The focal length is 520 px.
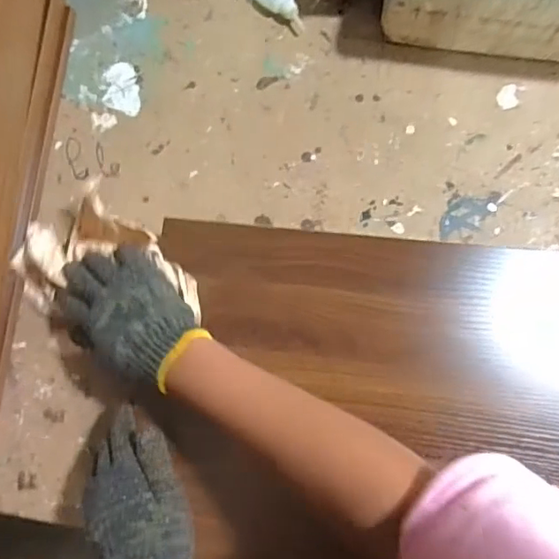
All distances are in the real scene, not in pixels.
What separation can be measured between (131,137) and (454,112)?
1.173 feet

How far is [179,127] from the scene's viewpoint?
0.587m

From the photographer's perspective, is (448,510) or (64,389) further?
(64,389)

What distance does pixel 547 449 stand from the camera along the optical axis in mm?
469

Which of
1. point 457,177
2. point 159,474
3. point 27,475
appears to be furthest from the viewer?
point 457,177

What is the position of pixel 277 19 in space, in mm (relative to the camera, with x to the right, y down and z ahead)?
(-3, -297, 611)

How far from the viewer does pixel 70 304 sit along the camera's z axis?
0.495m

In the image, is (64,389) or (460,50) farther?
(460,50)

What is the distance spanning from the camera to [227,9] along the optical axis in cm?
61.6

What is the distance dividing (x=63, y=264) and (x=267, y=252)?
215 mm

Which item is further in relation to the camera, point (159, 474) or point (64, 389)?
point (64, 389)

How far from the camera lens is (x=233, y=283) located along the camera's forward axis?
497mm

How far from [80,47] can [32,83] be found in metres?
0.097

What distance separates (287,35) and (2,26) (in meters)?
0.297

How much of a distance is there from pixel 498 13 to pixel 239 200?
30.8cm

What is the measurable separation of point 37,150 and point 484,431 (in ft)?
1.731

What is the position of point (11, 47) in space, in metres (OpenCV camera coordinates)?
(-0.256, -0.221, 0.491)

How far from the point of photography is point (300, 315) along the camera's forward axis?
483 mm

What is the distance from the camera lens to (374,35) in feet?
1.976

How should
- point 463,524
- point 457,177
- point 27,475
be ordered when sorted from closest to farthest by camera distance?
point 463,524 < point 27,475 < point 457,177

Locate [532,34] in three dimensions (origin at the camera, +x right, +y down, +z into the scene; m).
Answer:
(0.252, -0.244, 0.551)

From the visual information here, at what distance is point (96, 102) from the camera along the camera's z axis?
592 mm

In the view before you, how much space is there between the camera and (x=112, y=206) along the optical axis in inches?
22.19
